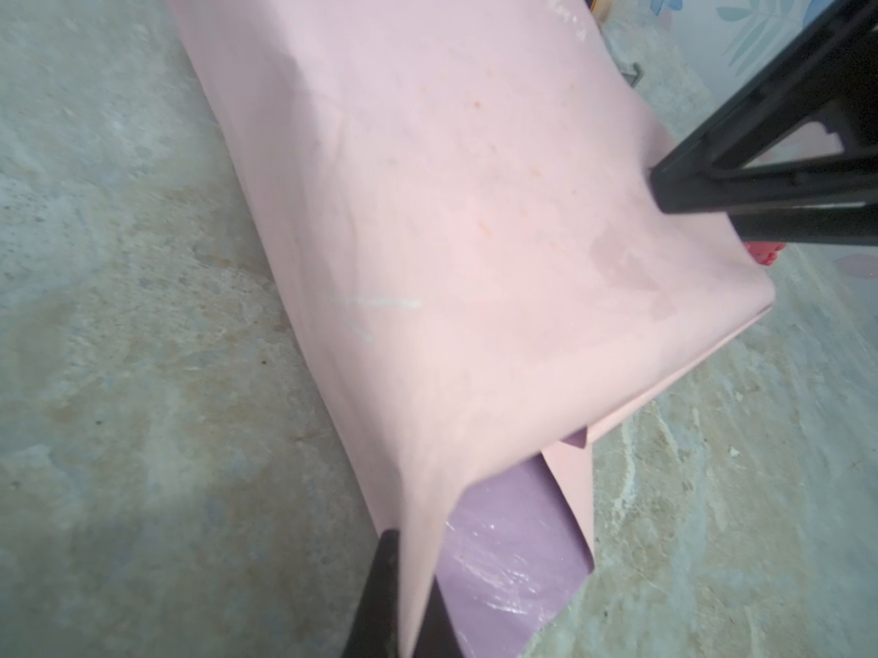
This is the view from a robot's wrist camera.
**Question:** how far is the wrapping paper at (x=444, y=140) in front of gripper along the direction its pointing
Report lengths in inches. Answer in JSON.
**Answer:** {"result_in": 0.8}

